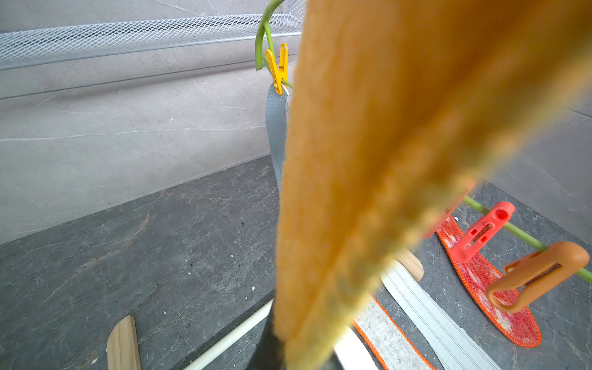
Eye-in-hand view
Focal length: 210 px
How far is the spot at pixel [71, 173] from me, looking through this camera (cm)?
about 39.7cm
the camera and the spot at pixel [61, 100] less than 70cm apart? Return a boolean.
true
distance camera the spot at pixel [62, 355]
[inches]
about 10.9in
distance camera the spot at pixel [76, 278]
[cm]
about 34.4cm
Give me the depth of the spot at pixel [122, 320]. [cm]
about 29.6cm
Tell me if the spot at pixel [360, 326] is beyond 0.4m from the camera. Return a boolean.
false
